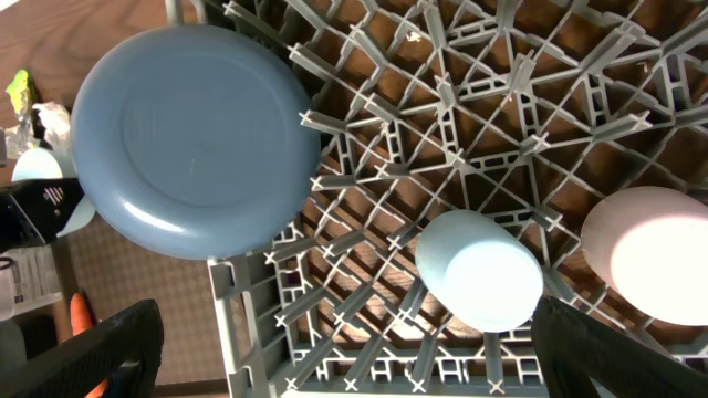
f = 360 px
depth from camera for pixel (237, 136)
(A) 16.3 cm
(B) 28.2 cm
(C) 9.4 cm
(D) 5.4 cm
B
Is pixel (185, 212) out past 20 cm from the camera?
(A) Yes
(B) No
A
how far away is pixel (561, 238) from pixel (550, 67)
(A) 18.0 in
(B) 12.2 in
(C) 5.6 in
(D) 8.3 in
C
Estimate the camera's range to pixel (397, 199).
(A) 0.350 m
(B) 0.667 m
A
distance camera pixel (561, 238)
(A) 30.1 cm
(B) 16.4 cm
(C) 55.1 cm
A
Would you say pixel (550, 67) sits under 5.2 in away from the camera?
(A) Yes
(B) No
B
